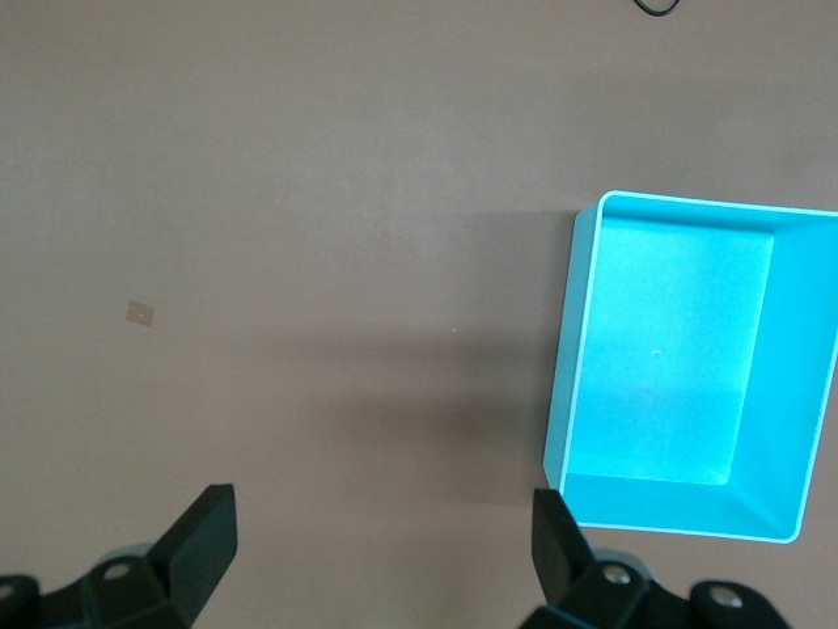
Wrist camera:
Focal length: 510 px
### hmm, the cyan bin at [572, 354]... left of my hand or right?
right

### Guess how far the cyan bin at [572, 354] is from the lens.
about 49.6cm

